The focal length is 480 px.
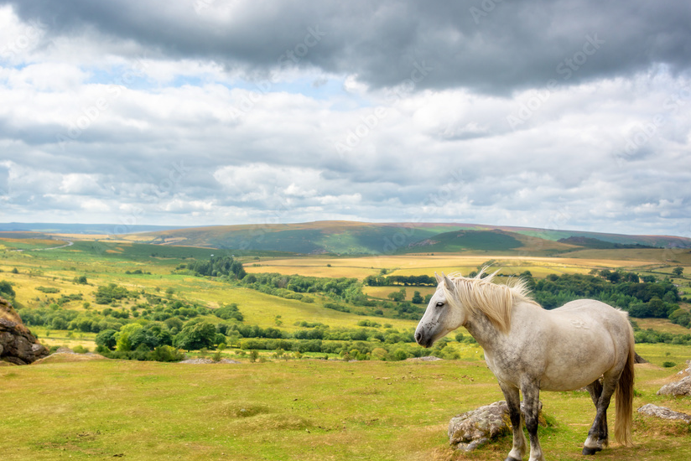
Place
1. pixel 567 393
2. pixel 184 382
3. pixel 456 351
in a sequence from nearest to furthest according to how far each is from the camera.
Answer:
pixel 567 393 → pixel 184 382 → pixel 456 351

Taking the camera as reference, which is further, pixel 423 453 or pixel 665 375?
pixel 665 375

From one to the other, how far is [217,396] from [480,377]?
17555 mm

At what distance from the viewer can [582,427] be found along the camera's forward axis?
15.6m

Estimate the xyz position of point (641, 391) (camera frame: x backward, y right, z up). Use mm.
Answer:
(-23500, 14258, -7837)

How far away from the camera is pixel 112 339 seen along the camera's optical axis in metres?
61.5

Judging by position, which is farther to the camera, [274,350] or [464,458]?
[274,350]

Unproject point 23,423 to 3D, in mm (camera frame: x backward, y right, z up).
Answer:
(-18437, -12892, -7777)

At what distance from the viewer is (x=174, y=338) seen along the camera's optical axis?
71.6 m

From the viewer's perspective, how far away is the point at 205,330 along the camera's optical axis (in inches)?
2834

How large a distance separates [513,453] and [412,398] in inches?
520

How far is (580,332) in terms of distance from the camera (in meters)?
11.3

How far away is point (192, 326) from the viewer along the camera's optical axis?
76.1m

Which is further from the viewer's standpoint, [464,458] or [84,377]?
[84,377]

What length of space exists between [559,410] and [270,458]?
12.0 metres

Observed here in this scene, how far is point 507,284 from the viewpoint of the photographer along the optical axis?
494 inches

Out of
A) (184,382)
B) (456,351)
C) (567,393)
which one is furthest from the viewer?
(456,351)

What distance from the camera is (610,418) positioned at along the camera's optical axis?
1682 cm

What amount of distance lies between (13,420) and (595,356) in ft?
70.4

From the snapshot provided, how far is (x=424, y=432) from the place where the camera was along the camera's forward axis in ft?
52.0

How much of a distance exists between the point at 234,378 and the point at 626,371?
78.8 ft

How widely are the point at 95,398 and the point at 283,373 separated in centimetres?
1298

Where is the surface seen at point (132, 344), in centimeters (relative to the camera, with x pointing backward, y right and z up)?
(-5468, -2502, -1341)
